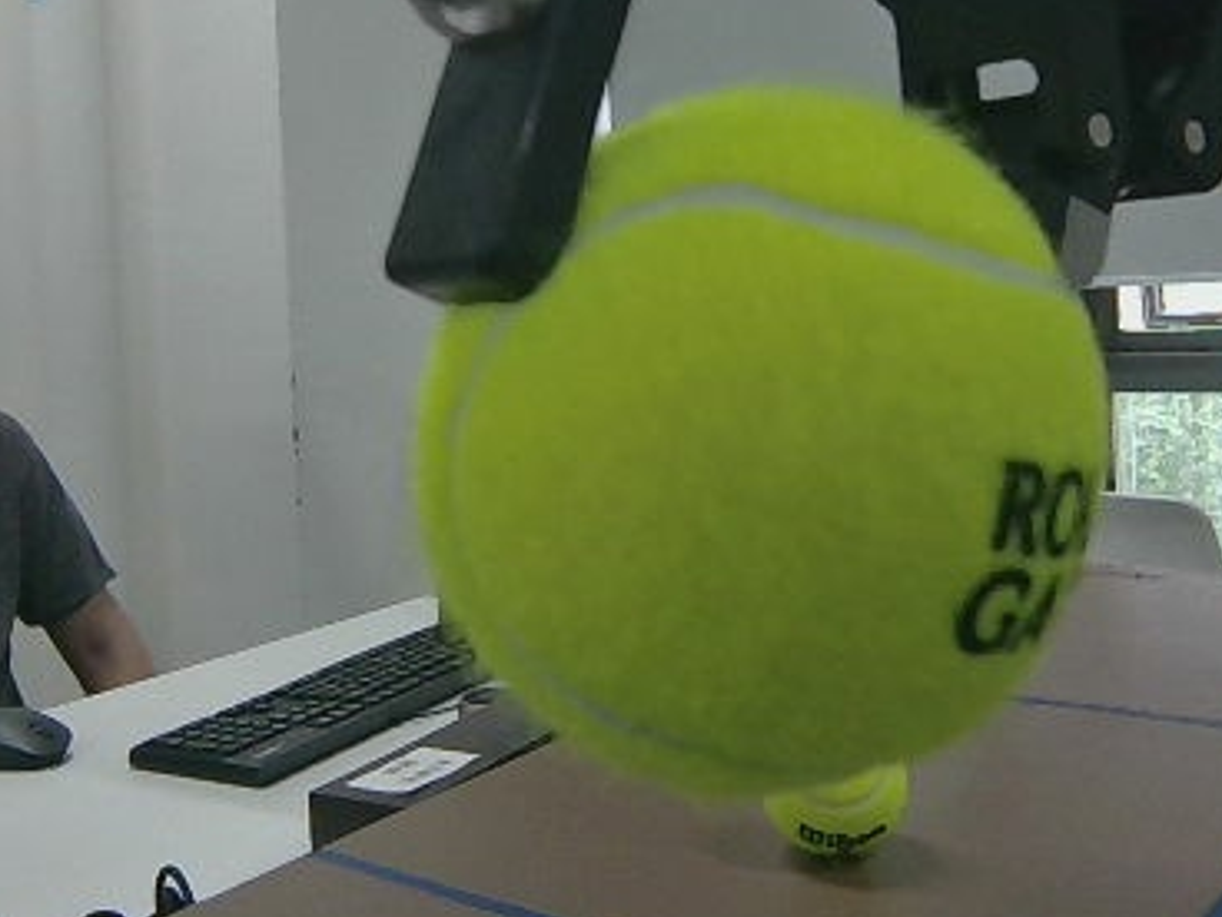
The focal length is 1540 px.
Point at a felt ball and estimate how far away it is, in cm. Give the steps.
Pixel: (758, 480)
Endpoints: (539, 719), (1007, 189)
Size in pixels = √((1007 - 539)² + (719 - 189)²) = 707 px
Actual size ≈ 6.7 cm
Depth = focal length · actual size / size in pixels = 1540 · 6.7 / 707 = 14.6 cm
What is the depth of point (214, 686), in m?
1.429
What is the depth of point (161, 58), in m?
2.450
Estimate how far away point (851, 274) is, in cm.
14.0
